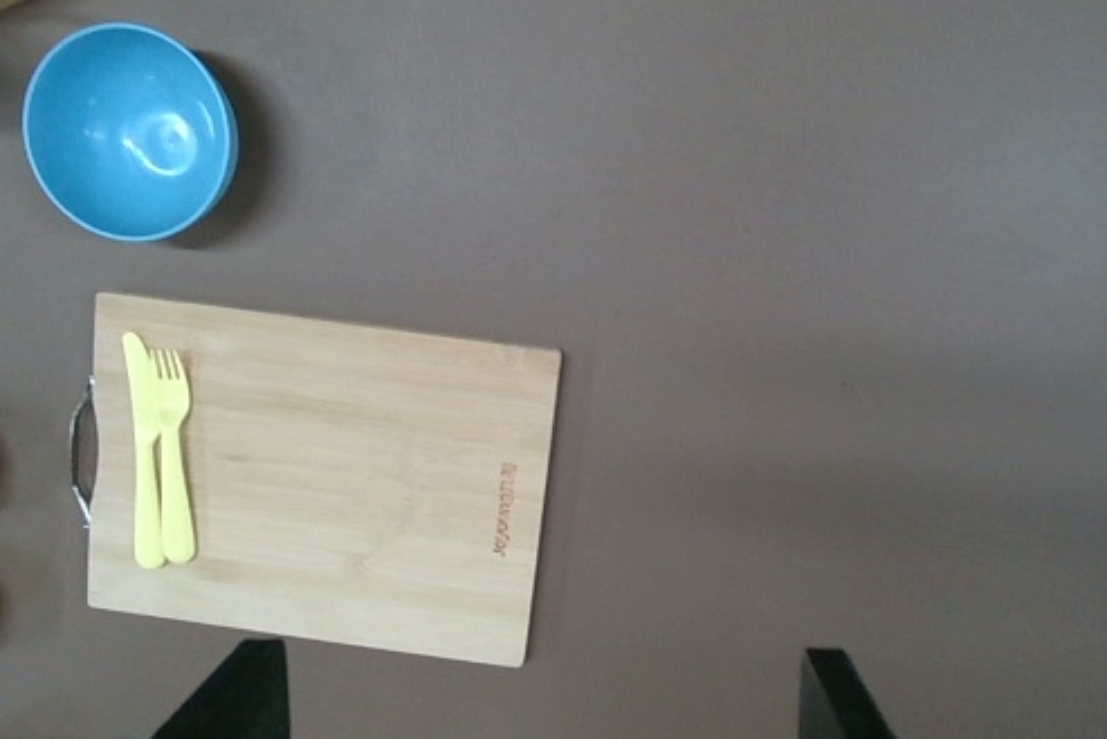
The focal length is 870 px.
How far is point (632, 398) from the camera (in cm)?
62.1
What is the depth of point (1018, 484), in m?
0.624
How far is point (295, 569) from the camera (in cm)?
63.7
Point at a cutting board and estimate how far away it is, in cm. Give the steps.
Pixel: (364, 463)
Edges: (100, 453), (541, 509)
Size in pixels = √((541 - 100)² + (509 - 453)²) = 445 px
Actual size ≈ 32.4 cm
Depth = focal length × actual size / size in pixels = 870 × 32.4 / 445 = 63.3 cm
